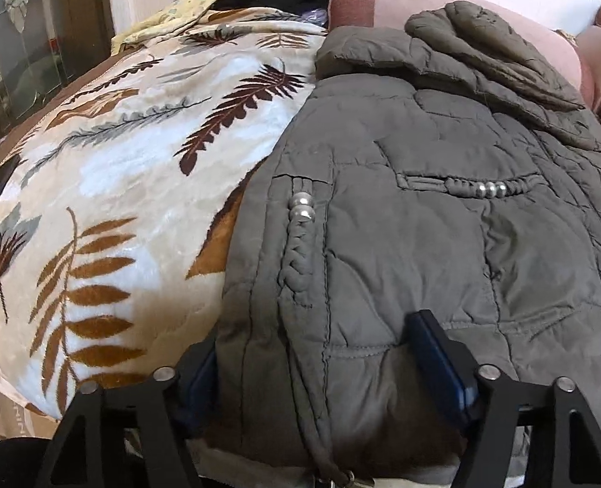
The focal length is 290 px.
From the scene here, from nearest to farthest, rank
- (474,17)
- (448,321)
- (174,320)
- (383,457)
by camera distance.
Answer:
(383,457) → (448,321) → (174,320) → (474,17)

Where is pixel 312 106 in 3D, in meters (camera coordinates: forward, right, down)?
(0.202, 0.008, -0.105)

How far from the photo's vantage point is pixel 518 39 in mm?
260

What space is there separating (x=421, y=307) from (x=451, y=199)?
7.5 centimetres

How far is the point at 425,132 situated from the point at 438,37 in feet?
0.676

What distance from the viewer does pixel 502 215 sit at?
14.1 cm

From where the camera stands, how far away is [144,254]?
14.7 cm

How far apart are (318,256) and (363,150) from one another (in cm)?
8.5

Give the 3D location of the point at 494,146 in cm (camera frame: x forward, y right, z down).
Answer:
(18.5, 15.7, -8.0)

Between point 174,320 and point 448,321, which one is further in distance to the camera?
point 174,320

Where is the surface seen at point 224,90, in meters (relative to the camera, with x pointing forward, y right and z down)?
(0.259, -0.082, -0.158)

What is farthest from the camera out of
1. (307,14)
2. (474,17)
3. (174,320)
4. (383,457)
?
(307,14)

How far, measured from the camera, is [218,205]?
16.9 centimetres

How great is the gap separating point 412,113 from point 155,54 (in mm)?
565

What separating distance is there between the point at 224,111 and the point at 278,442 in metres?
0.258

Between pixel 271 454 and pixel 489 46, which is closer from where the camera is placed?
pixel 271 454

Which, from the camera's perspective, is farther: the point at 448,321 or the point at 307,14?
the point at 307,14

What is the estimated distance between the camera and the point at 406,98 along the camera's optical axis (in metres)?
0.227

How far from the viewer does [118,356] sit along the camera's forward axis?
0.115 meters

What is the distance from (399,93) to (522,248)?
18.8 centimetres

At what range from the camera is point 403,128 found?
188 mm

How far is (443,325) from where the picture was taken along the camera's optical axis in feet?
0.343

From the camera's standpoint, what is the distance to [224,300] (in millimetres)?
113
